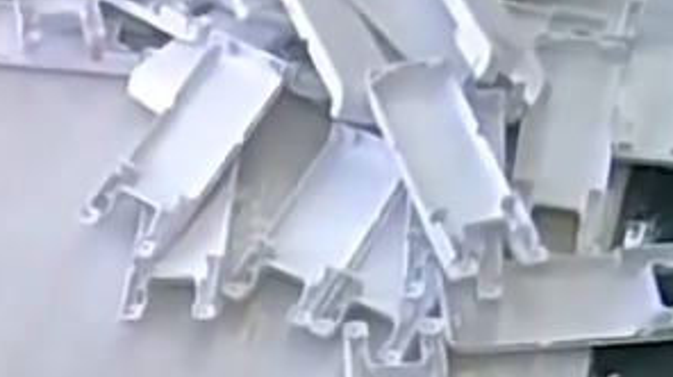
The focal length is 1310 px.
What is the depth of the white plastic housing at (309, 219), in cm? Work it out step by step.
Endpoints: (355, 127), (238, 298)
Actual size: about 8.7 cm
Apparent size = sqrt((355 - 238)^2 + (298 - 127)^2) = 207 px
Distance from the camera = focal length * actual size / apparent size = 1310 * 8.7 / 207 = 55.1 cm
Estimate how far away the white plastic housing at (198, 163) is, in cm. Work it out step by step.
Endpoints: (281, 61), (134, 253)
Actual size: about 10.5 cm
Apparent size = sqrt((281 - 134)^2 + (253 - 61)^2) = 242 px
Distance from the camera = focal length * actual size / apparent size = 1310 * 10.5 / 242 = 56.8 cm
